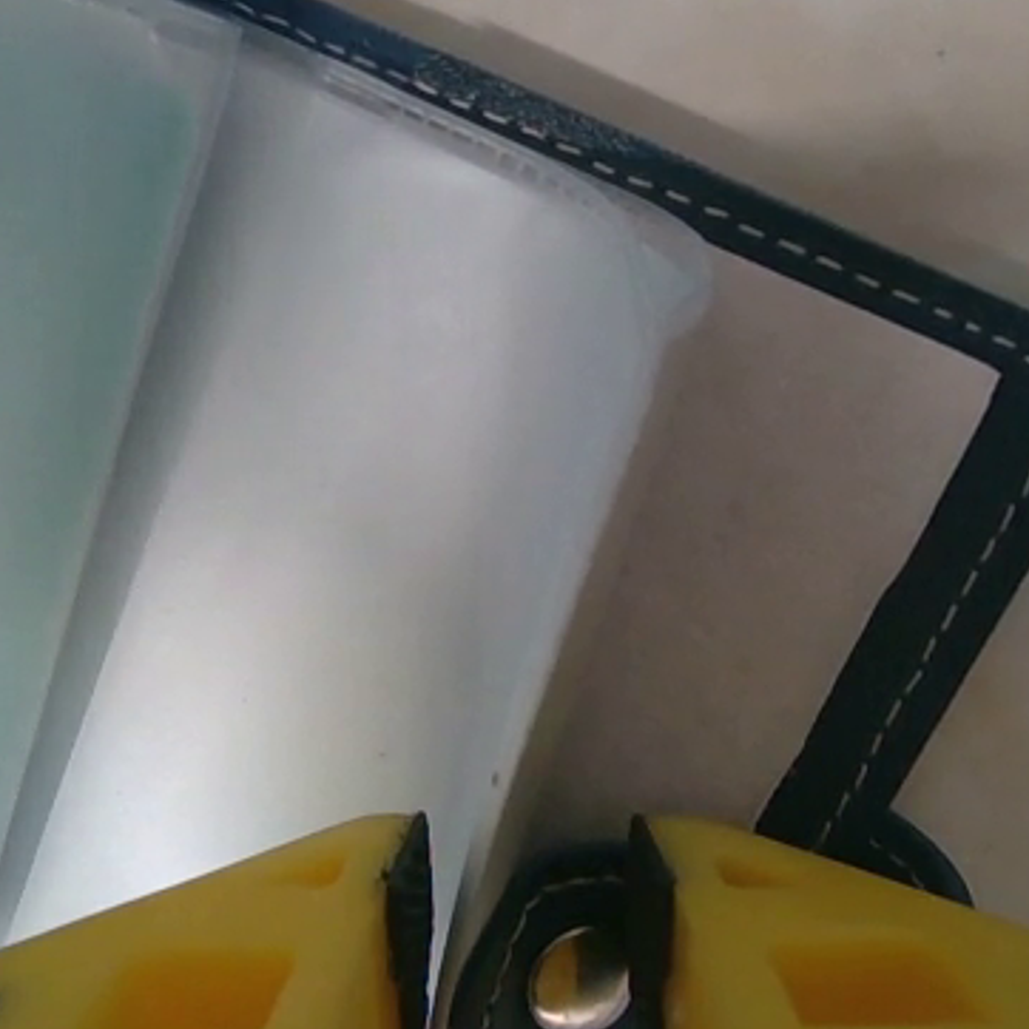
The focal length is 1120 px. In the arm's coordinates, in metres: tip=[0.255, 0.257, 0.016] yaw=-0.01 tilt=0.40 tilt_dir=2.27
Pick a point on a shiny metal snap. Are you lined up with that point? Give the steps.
Shiny metal snap: pixel (578, 996)
Spot straight below the gripper: (540, 856)
Error right in the picture: about 0.003 m
Error up in the picture: about -0.013 m
Picture right, in the arm's axes = (cos(yaw), sin(yaw)) = (cos(-0.01), sin(-0.01)) = (1.000, -0.010)
Picture up, in the arm's axes = (-sin(yaw), cos(yaw)) = (0.010, 1.000)
Move = error right * picture right + error up * picture up = 0.003 * (1.000, -0.010) + (-0.013) * (0.010, 1.000) = (0.003, -0.013) m
New position = tip + move = (0.255, 0.257) + (0.003, -0.013) = (0.258, 0.244) m
Distance to move = sqrt(0.003^2 + (-0.013)^2) = 0.013 m
Lined up (within 0.02 m)? 0.013 < 0.02, so yes
